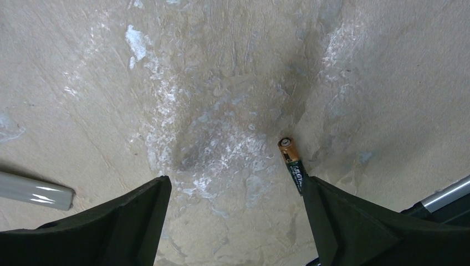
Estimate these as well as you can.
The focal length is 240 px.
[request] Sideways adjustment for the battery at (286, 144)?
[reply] 30 mm to the right
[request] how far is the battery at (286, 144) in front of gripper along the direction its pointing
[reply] around 14 mm
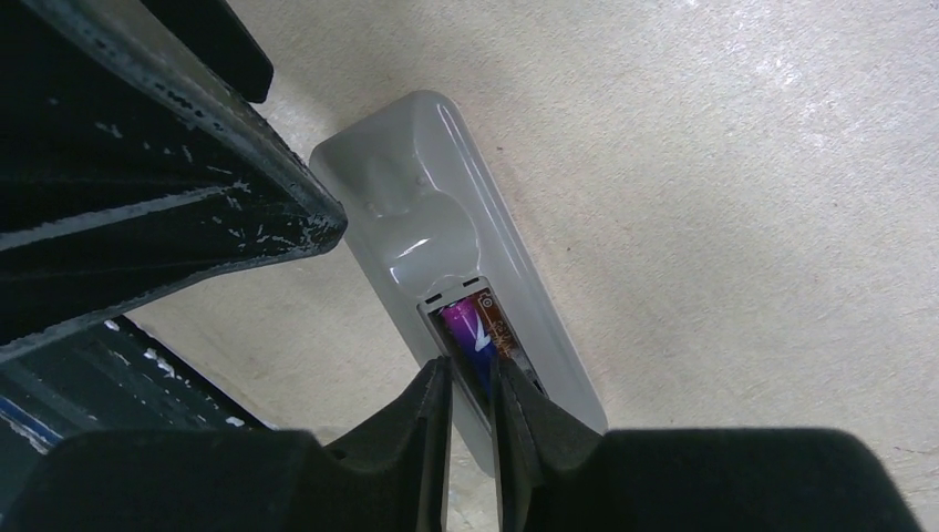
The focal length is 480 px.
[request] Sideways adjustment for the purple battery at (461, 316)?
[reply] 3 mm to the left
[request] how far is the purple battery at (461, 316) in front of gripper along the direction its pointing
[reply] around 10 mm
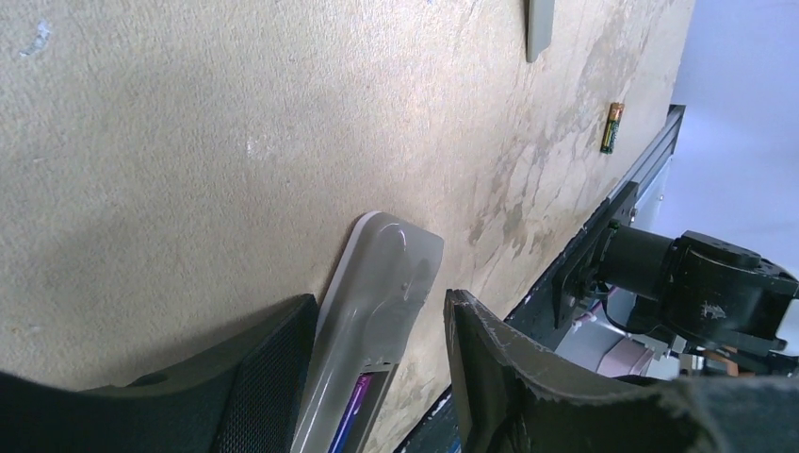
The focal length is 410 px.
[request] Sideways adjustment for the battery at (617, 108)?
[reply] 189 mm to the right
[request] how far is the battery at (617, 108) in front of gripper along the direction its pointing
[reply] around 224 mm
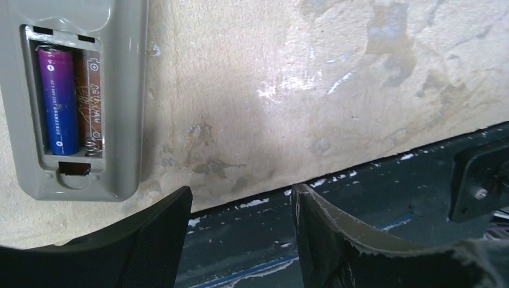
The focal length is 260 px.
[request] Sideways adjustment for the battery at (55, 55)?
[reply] 65 mm to the left
